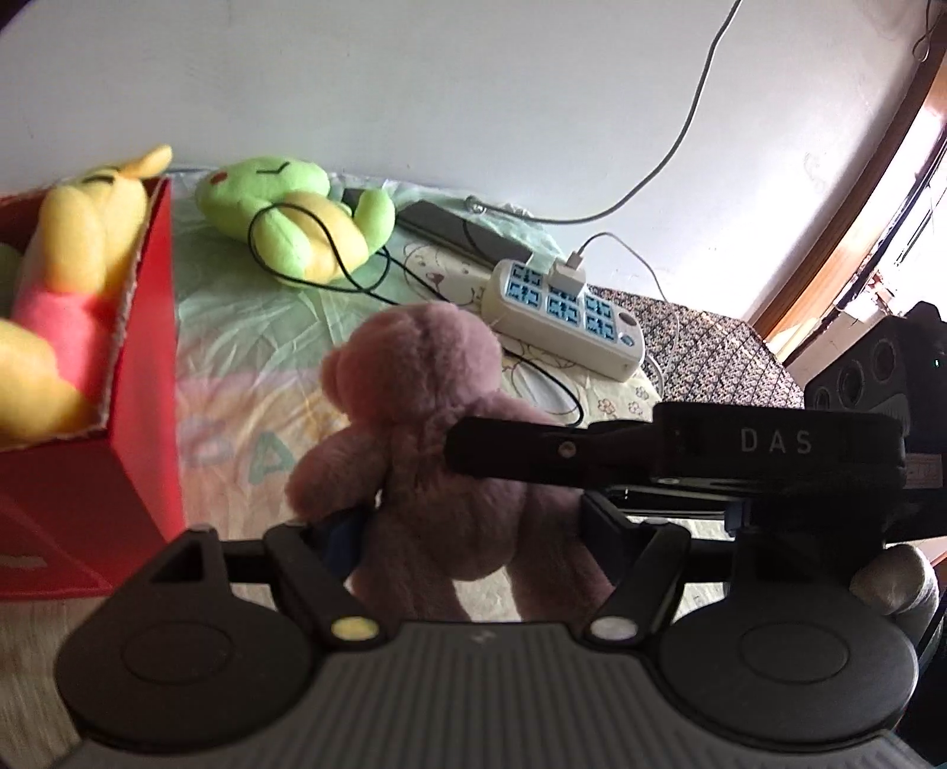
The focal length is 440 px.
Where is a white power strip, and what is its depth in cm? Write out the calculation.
Pixel: (583, 329)
Opposite edges: (485, 287), (644, 354)
Apparent size = √((644 − 485)² + (354 − 287)²) = 173 px
Actual size ≈ 16.8 cm
Depth = focal length × actual size / apparent size = 440 × 16.8 / 173 = 42.7 cm
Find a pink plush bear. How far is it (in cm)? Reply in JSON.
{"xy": [415, 370], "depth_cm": 13.5}
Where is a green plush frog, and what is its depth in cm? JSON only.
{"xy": [290, 241], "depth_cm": 28.7}
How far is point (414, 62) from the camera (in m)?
0.44
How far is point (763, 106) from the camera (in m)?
0.60
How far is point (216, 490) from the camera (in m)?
0.21
